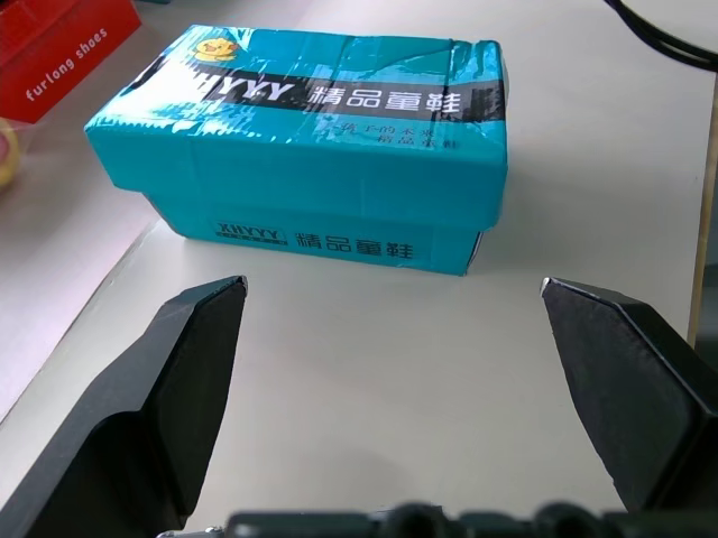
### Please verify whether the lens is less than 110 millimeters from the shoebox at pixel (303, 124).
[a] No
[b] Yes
[a]

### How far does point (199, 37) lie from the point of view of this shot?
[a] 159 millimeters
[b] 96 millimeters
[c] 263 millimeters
[c]

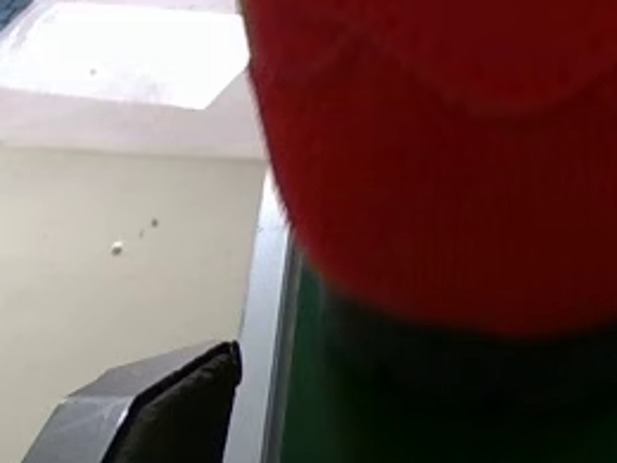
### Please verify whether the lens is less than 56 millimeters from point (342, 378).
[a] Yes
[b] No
[b]

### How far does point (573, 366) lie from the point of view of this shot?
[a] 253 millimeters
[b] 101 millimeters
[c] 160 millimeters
[b]

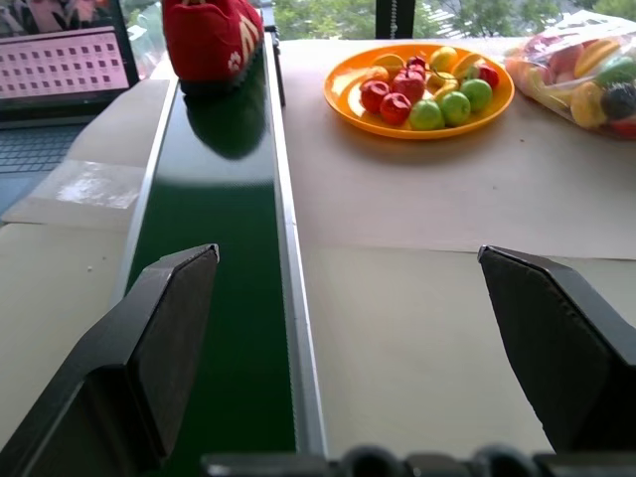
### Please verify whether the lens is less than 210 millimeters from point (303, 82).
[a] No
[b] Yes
[a]

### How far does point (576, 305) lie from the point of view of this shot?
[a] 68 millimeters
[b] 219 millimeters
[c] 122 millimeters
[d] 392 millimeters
[a]

